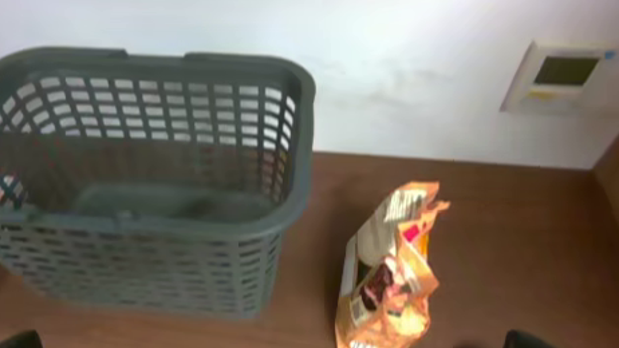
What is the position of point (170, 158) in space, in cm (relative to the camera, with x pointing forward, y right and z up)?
(71.1, -23.1, 2.5)

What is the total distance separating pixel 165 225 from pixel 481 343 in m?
0.485

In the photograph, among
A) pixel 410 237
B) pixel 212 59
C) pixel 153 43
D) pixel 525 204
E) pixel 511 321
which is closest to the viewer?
pixel 410 237

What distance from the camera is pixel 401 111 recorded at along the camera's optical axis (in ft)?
2.658

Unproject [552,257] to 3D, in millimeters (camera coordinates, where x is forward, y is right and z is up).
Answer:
(740, 401, -139)

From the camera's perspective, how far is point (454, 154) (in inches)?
34.63

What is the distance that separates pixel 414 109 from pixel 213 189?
387mm

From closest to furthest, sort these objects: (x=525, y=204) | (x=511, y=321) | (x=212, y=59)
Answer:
(x=212, y=59), (x=511, y=321), (x=525, y=204)

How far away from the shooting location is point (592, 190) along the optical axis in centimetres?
85.7

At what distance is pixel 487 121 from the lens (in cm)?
81.6

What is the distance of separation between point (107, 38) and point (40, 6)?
11.0 cm

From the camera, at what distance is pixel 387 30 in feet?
2.287

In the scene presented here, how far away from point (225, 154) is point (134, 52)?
246 mm

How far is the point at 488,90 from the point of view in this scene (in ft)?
2.529

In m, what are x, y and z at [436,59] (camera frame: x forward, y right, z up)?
(0.731, 0.204, 0.185)

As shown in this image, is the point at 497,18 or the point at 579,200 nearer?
the point at 497,18

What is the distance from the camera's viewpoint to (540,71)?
729 millimetres

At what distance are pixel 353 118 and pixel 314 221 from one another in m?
0.210

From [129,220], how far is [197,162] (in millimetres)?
320

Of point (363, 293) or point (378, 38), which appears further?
point (378, 38)

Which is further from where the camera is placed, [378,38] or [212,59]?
[378,38]

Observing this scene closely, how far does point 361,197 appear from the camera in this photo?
804 mm

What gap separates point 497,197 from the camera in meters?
0.826
